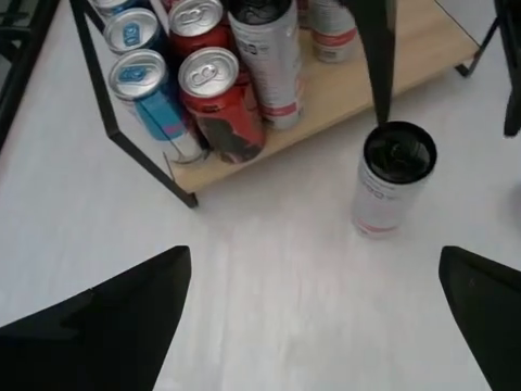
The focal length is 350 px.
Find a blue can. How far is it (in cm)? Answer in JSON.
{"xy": [142, 83], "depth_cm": 29.7}
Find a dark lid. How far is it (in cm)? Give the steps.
Location: (401, 155)
Edges: (364, 153), (436, 153)
Size in the image = 436 - 364 = 72 px
Real size ≈ 5.4 cm
Distance = focal length · real size / size in the image = 350 · 5.4 / 72 = 26.3 cm
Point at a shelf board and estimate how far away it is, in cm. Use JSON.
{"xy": [434, 43], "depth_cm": 43.3}
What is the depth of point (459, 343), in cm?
35.4
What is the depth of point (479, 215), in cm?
39.7
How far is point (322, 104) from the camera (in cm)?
42.0
